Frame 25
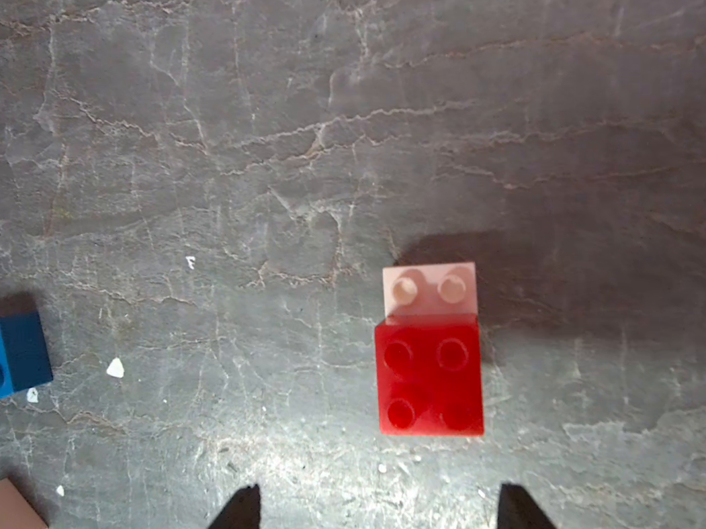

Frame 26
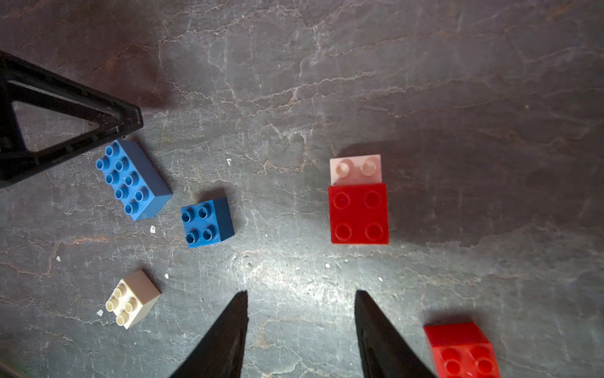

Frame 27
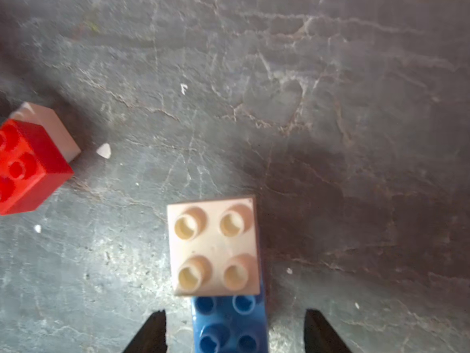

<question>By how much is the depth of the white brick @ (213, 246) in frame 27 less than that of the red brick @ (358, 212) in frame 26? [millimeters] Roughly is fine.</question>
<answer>22 mm</answer>
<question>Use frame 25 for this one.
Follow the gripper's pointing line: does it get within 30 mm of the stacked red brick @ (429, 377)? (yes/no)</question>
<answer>Yes</answer>
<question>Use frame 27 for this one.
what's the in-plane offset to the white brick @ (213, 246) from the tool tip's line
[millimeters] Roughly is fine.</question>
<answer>Left: 7 mm, then up: 24 mm</answer>
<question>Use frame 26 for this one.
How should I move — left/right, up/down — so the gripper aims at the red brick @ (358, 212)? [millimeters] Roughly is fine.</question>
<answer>Right: 33 mm, then up: 22 mm</answer>
